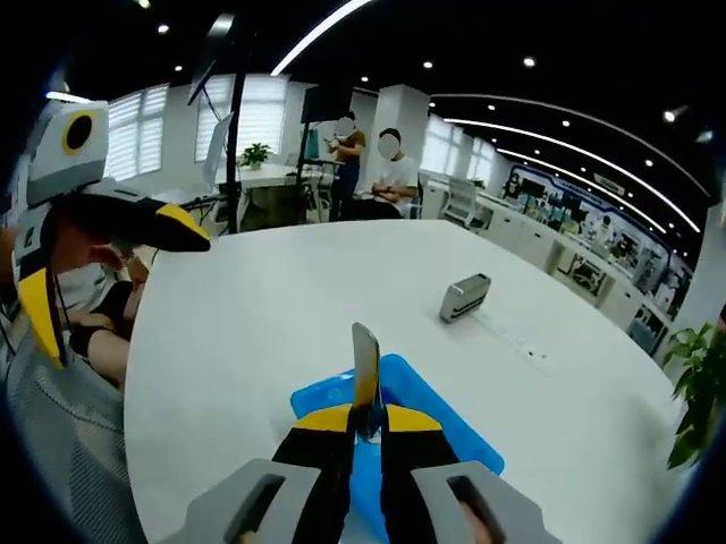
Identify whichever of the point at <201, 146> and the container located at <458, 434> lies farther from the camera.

point at <201, 146>

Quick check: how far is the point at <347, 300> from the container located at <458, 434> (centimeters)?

28.0

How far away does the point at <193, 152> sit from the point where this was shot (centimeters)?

256.9

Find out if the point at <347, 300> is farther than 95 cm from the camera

nope

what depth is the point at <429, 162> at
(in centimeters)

432.1

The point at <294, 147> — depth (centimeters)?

346.6

